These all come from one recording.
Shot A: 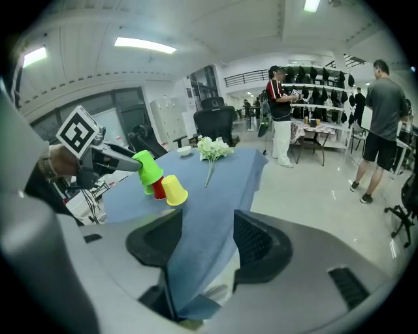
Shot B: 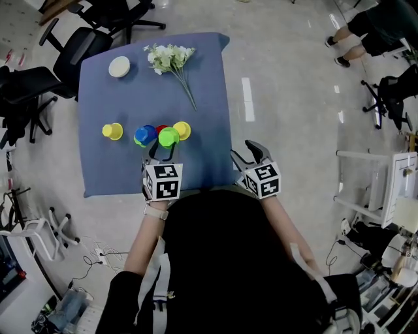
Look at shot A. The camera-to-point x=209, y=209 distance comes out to twenty-five centimetres.
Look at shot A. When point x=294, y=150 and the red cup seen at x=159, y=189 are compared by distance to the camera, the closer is the red cup seen at x=159, y=189.
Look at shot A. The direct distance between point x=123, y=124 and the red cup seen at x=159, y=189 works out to three hundred thirty-six centimetres.
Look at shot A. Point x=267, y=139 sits two hundred fifty-nine centimetres from the camera.
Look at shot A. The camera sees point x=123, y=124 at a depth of two hundred twenty-nine centimetres.
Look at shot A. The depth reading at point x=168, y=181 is twenty-seven centimetres.
